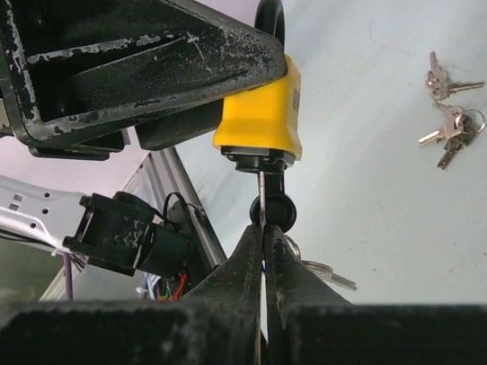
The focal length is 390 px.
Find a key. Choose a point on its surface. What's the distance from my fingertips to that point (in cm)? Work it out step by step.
Where the fingertips would meet: pixel (264, 234), depth ≈ 14.9 cm
Key: pixel (462, 140), depth ≈ 31.2 cm
Forward = object depth − fingertip depth = 31.2 − 14.9 = 16.3 cm
Right of the fingertips ≈ 16.0 cm
Down from the fingertips ≈ -5.7 cm
Distance = √(forward² + right² + down²) = √(16.3² + 16.0² + (-5.7)²) = 23.5 cm
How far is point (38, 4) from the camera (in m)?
0.123
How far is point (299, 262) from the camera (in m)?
0.104
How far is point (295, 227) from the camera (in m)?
0.410
